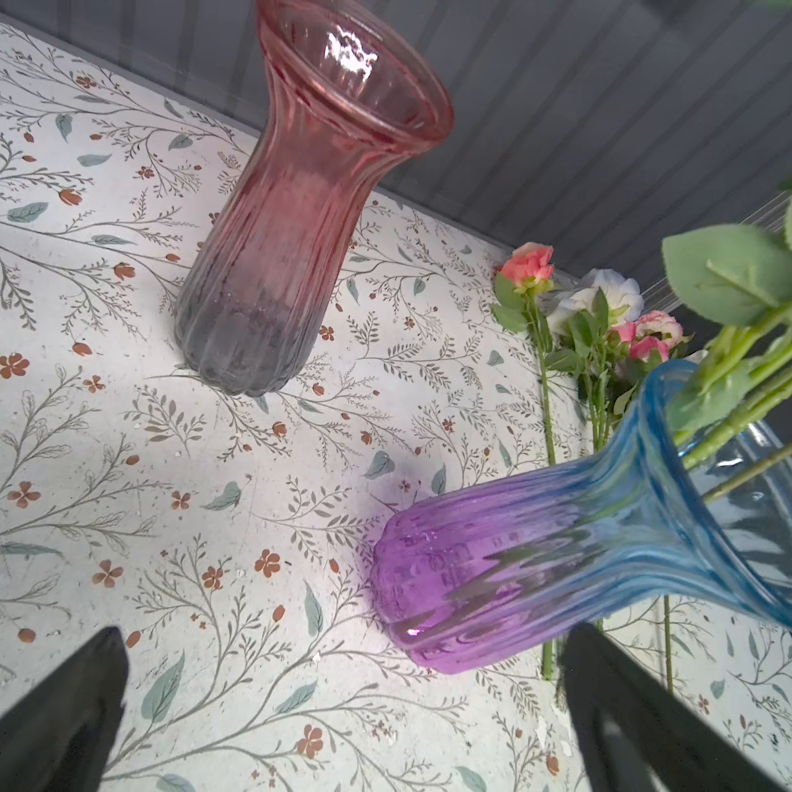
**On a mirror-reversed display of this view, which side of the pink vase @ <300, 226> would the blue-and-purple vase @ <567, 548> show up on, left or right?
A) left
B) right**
A

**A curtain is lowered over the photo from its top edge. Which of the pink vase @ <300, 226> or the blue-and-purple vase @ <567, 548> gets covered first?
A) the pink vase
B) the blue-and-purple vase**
A

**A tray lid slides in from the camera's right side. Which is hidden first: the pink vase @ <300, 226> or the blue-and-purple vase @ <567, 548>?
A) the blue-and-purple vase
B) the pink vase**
A

